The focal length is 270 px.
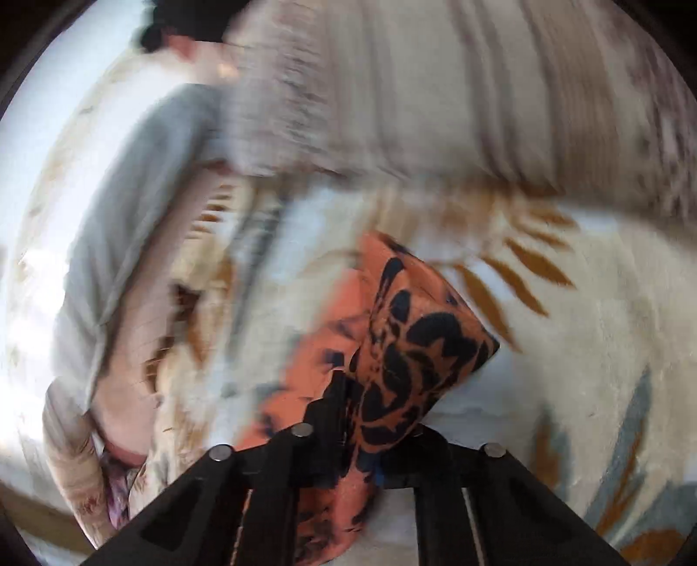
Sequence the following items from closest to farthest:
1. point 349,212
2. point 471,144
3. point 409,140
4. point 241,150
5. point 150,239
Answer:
point 471,144
point 409,140
point 349,212
point 241,150
point 150,239

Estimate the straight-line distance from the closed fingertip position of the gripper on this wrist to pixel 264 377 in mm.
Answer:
108

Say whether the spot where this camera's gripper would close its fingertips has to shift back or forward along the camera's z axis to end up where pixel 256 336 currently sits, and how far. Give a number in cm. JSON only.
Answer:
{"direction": "forward", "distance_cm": 10.4}

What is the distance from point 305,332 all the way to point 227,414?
0.134 metres

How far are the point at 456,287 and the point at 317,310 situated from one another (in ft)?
0.318

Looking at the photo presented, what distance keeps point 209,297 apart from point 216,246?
0.072 m

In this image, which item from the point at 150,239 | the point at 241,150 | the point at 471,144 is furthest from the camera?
the point at 150,239

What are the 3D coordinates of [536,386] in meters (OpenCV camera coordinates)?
(0.076, 0.033, 0.090)

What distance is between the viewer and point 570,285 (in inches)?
3.66

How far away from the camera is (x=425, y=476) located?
2.41 inches

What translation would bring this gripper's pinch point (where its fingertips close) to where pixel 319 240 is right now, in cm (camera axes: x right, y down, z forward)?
(-3.0, -9.3, 8.9)

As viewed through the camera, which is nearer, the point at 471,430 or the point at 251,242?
the point at 471,430

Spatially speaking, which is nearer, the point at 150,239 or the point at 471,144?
the point at 471,144

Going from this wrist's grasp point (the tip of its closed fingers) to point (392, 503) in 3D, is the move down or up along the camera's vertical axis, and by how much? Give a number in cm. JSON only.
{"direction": "down", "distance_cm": 5.6}

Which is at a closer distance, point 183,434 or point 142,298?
point 183,434

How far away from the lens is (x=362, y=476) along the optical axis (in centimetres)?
7.6

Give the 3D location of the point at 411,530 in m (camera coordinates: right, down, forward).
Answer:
(0.027, 0.105, 0.092)

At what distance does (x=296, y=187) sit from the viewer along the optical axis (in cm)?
28.5

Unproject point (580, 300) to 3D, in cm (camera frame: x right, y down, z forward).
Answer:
(10.0, -0.3, 8.7)

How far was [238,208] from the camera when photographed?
13.55 inches

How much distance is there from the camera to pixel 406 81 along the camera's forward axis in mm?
118

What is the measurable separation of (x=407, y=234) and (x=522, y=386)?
11.2cm

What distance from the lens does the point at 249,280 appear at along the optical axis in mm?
282

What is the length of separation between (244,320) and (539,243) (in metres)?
0.262

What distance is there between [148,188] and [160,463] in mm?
470

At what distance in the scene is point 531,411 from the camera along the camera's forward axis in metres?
0.087

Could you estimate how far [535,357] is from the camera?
95mm
